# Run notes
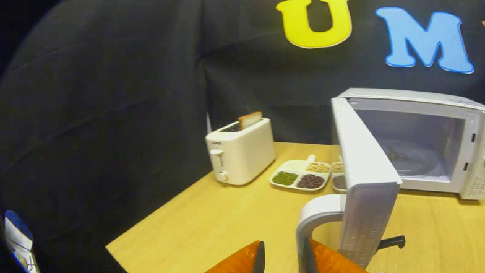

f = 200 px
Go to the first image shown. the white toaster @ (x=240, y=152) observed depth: 53.3 centimetres
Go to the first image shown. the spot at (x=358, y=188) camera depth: 8.8 centimetres
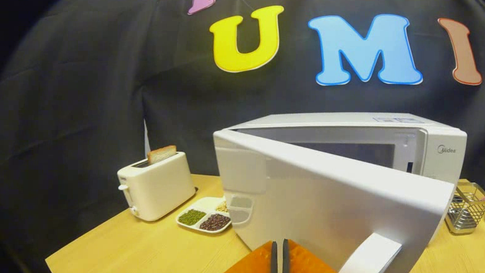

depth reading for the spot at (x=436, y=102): 39.5 centimetres
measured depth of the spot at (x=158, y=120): 91.2 centimetres
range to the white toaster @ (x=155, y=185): 50.0 centimetres
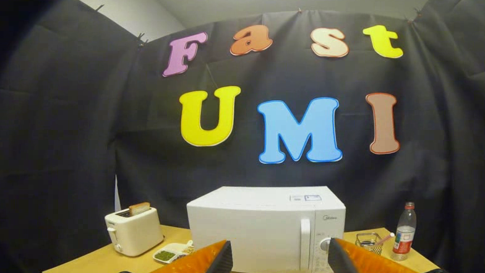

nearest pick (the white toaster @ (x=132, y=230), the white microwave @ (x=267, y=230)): the white microwave
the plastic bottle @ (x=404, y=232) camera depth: 36.2 centimetres
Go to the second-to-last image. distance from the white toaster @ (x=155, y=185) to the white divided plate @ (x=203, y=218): 16.2 centimetres
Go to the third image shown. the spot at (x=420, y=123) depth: 61.0 centimetres
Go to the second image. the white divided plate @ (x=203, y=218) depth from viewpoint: 46.6 centimetres
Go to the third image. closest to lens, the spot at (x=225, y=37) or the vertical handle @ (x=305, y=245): the vertical handle @ (x=305, y=245)
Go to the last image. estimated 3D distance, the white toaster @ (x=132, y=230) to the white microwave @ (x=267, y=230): 46.7 centimetres
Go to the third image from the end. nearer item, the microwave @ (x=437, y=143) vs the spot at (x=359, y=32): the microwave @ (x=437, y=143)
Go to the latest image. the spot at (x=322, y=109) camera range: 78.8 centimetres
